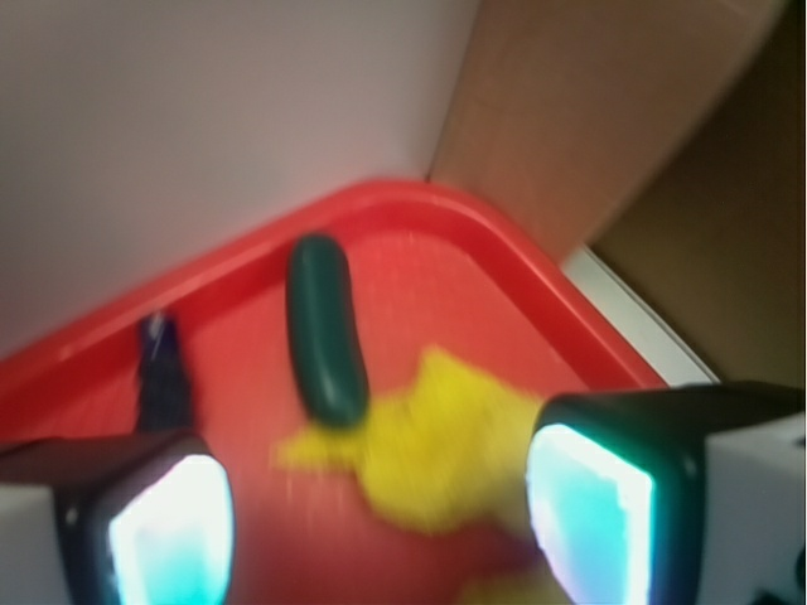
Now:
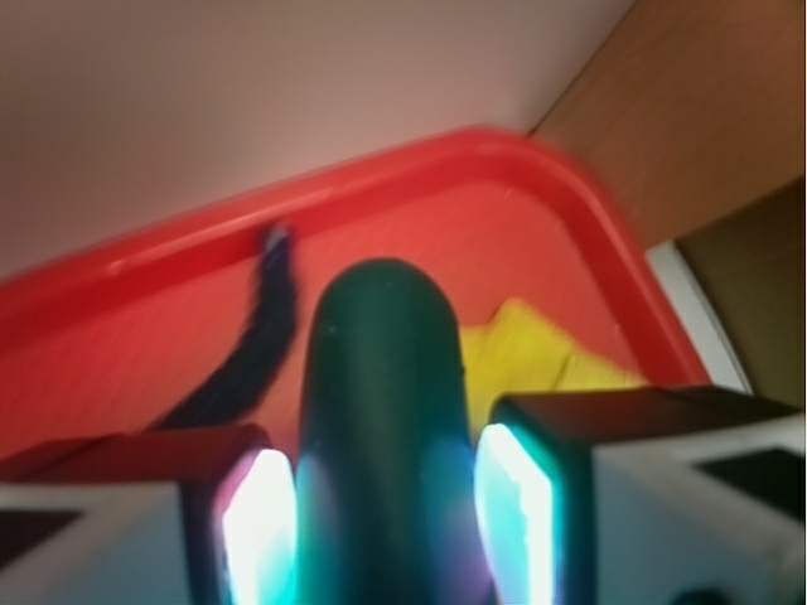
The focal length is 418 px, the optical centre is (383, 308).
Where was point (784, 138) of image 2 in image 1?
[653, 106]
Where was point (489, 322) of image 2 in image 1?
[411, 378]
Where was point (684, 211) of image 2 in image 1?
[580, 214]
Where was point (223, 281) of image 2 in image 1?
[113, 389]
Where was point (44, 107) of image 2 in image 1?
out of view
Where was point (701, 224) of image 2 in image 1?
[602, 223]
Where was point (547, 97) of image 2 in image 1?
[424, 138]
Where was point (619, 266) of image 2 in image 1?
[537, 287]
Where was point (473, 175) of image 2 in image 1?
[368, 228]
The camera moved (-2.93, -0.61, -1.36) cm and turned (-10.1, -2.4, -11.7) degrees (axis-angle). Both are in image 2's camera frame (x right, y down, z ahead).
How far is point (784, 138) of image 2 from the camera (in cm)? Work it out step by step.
Same point in image 1: (653, 106)
Lens distortion: too large to triangulate
Depth by eye ~ 10.9 cm
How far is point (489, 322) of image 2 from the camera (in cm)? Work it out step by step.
Same point in image 1: (411, 378)
Lens distortion: small
With the camera's turn undone = (411, 378) rotated by (10.1, 2.4, 11.7) degrees = (421, 310)
Disparity in x = 421 - 489 = -68 px
Pixels from centre = 421 - 383 = 38 px
Depth = (focal length * move right - pixels from centre * move ahead) / disparity = (418 * (-2.93) - 38 * (-1.36)) / (-68) = (-1224.74 - (-51.68)) / (-68) = -1173.06 / (-68) = 17.3 cm
